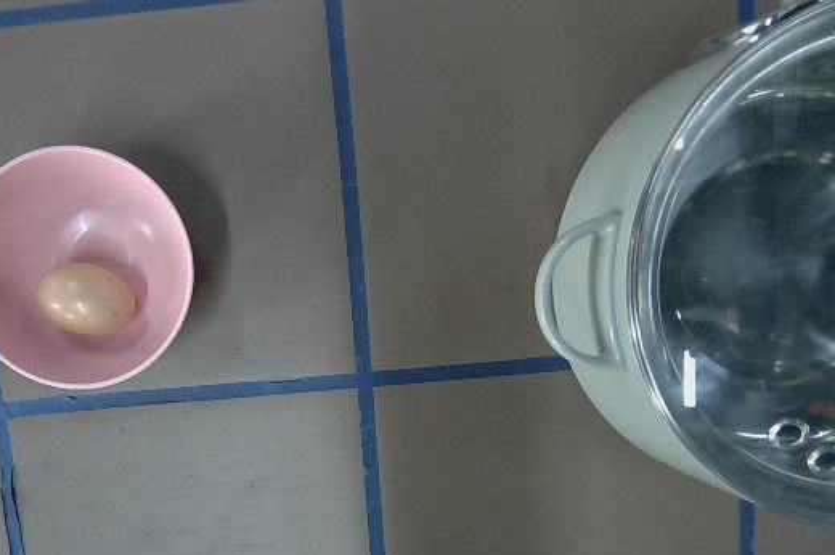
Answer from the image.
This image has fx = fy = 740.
Would nudging the lid leftward in the camera's view give it more room from the egg located at (x=84, y=297)? no
Should a planner that only sees the left half of the picture be able to grasp the lid? no
